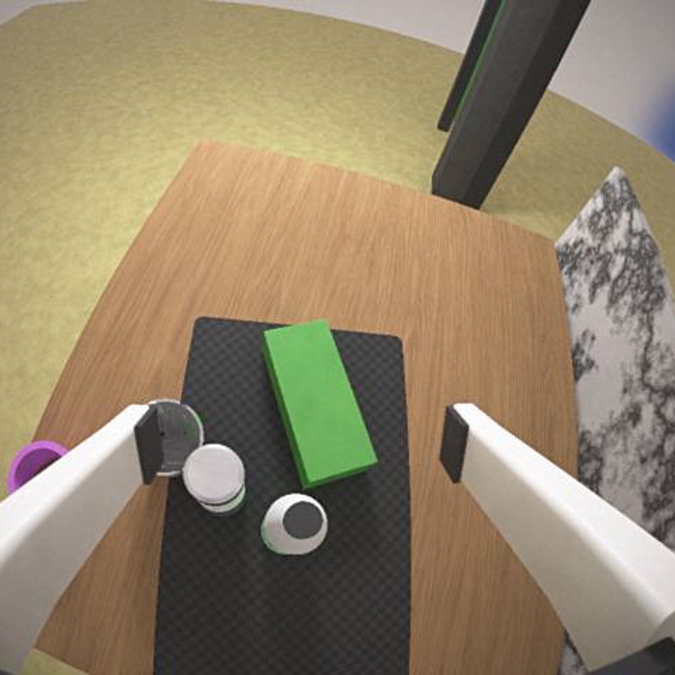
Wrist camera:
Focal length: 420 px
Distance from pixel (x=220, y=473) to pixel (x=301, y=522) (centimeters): 8.6
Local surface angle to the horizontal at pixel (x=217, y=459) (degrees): 0
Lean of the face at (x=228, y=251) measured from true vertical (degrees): 90
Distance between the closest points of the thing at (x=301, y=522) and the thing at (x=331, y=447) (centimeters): 2.7
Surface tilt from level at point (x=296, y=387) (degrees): 0
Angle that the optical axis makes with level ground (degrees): 59
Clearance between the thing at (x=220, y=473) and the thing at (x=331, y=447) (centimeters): 6.6
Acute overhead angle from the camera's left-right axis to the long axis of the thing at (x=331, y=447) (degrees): 71
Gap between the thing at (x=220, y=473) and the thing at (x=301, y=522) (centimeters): 3.0
